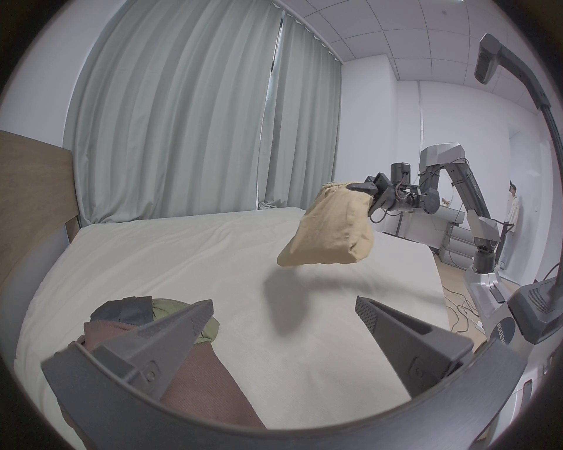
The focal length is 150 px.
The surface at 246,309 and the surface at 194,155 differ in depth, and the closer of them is the surface at 246,309.
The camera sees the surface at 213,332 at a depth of 24 cm.
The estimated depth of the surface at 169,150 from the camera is 85 cm.
